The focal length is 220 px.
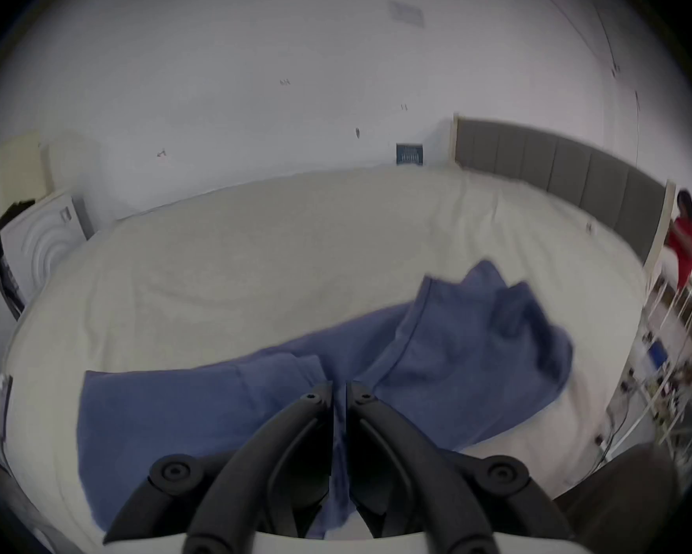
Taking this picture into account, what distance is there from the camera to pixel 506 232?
1.268ft

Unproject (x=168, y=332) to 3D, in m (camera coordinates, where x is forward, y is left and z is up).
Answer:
(0.193, 0.200, -0.061)

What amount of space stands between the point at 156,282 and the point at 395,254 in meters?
0.37

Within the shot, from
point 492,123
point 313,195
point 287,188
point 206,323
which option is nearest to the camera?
point 206,323

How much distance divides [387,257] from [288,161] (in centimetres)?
92.1

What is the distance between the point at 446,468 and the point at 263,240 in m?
0.37

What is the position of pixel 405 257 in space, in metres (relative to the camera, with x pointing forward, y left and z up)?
(0.304, -0.083, 0.027)

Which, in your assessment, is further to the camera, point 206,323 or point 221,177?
point 221,177

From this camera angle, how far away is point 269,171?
0.97 meters

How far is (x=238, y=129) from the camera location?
80.9cm

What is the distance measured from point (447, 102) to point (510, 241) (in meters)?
1.20

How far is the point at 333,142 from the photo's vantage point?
0.99 m

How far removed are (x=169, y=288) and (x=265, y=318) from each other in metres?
0.18

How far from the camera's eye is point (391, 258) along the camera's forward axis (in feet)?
0.99

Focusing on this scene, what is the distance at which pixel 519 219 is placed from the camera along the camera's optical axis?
44.6 cm

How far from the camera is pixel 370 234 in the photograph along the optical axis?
36.1 cm

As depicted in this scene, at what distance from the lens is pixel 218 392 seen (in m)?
0.14

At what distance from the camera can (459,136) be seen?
3.324 ft

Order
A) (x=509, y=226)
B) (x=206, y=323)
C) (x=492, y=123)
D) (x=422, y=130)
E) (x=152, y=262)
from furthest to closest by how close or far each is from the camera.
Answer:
1. (x=422, y=130)
2. (x=492, y=123)
3. (x=509, y=226)
4. (x=152, y=262)
5. (x=206, y=323)

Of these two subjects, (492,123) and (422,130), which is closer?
(492,123)

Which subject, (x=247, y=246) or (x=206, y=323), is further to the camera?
(x=247, y=246)

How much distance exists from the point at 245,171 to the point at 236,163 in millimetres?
59

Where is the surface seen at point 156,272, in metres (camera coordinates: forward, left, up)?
(0.291, 0.323, 0.012)
